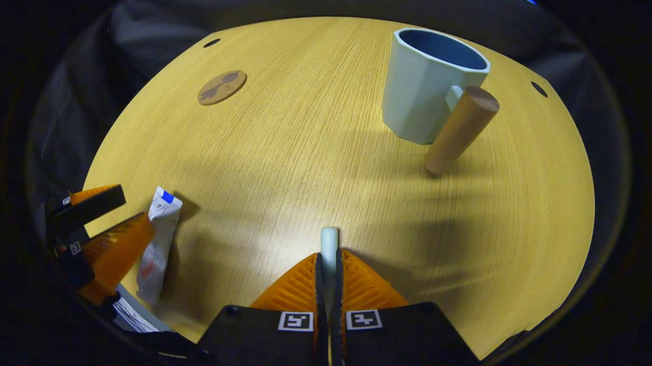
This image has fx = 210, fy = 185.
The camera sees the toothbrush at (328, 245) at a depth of 14.3 centimetres.
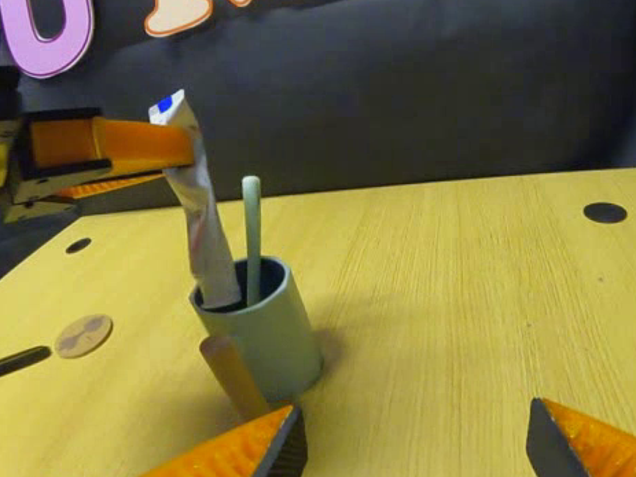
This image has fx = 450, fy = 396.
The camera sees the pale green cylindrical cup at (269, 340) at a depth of 30.1 centimetres.
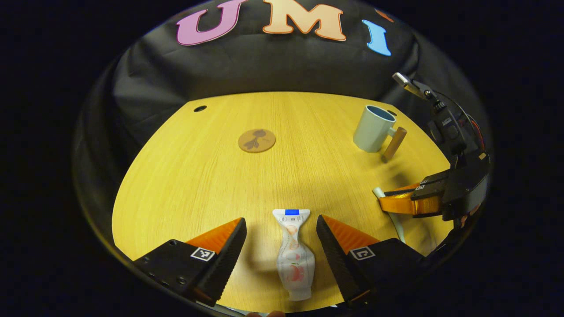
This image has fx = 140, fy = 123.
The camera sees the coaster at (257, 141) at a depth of 28.0 centimetres.
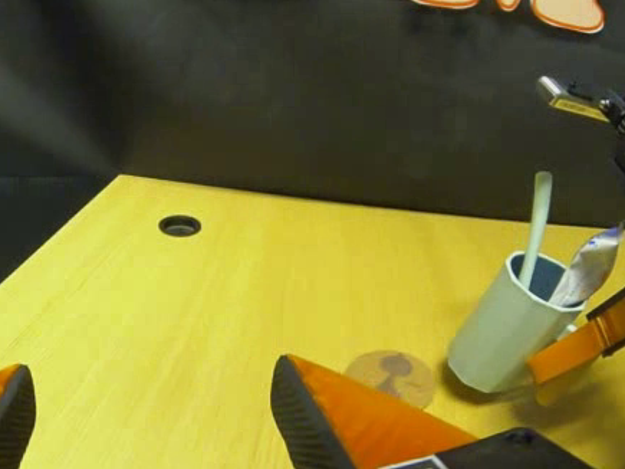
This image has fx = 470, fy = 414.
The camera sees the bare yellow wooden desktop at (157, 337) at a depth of 37.0 centimetres.
